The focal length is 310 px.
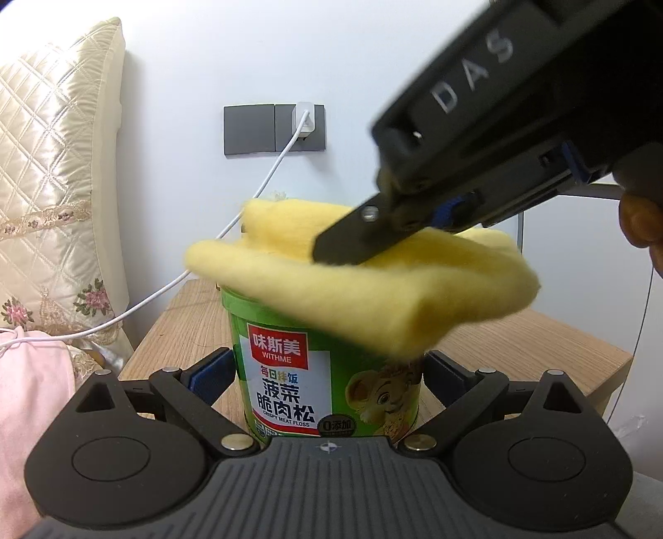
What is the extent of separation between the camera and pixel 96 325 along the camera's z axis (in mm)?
352

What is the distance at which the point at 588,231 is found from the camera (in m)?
0.430

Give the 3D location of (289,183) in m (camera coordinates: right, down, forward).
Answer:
(-0.068, -0.157, 0.497)

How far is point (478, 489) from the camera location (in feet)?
0.138

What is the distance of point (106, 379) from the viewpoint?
76mm

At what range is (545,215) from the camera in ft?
1.740

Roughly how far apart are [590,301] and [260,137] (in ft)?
2.197

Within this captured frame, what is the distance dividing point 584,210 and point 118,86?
86.4 centimetres

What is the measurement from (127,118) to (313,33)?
35.9cm

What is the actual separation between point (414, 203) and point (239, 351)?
0.084 m

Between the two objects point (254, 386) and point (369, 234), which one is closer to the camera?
point (369, 234)

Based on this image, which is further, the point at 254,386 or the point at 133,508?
the point at 254,386

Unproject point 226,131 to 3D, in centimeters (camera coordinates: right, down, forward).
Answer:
(-16.7, -23.7, 44.3)

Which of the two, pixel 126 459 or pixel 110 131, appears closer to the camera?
pixel 126 459

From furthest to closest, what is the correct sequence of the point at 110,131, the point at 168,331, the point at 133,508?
the point at 110,131 > the point at 168,331 > the point at 133,508

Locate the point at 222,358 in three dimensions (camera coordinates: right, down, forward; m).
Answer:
(-0.044, 0.033, 0.119)

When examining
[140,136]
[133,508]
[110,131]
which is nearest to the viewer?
[133,508]

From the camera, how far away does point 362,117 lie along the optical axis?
49.5cm

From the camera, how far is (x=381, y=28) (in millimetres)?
452

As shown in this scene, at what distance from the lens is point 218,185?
46.8 cm

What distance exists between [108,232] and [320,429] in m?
0.447

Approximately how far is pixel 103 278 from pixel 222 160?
0.264m

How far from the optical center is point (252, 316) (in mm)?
106
